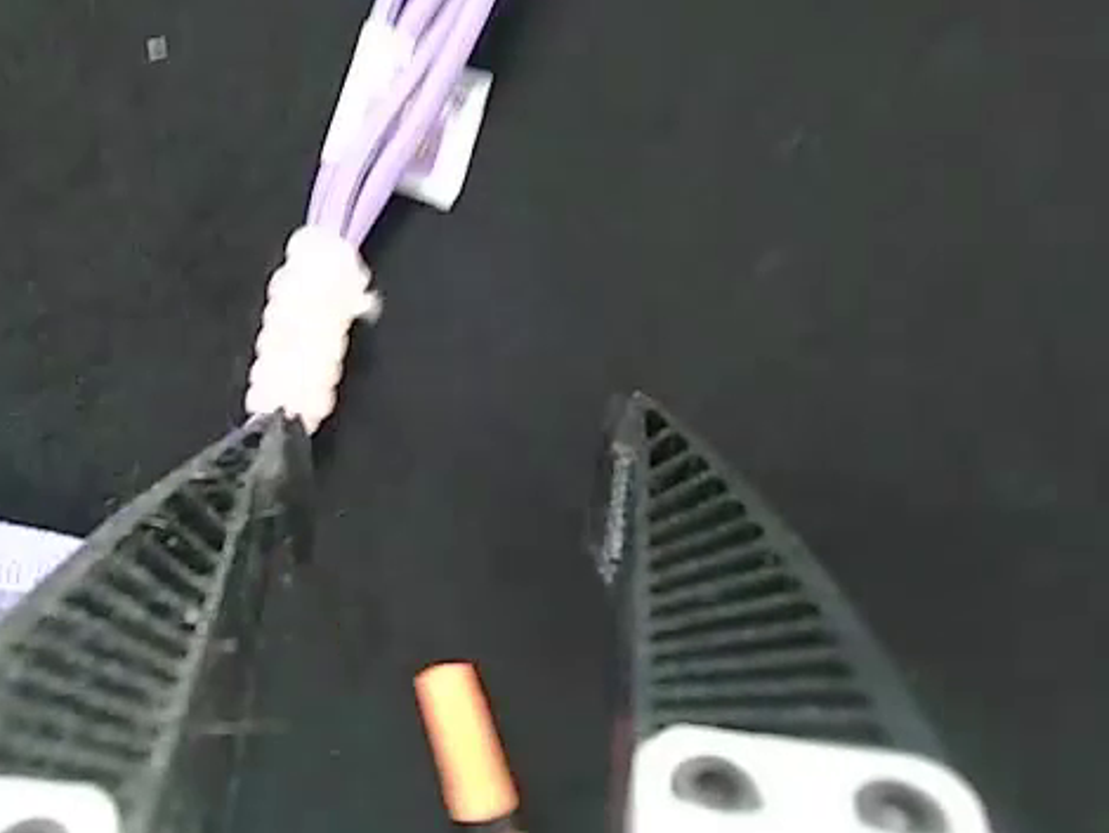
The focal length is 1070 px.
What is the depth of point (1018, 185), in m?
0.23
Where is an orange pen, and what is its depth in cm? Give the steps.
Pixel: (480, 796)
Edges: (443, 789), (506, 768)
Size in pixels = √((506 - 443)² + (789 - 768)²) = 66 px
Physical size ≈ 1.2 cm
Distance = focal length · physical size / size in pixels = 1070 · 1.2 / 66 = 19.5 cm
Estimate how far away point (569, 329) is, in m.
0.21
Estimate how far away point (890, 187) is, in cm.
22.9
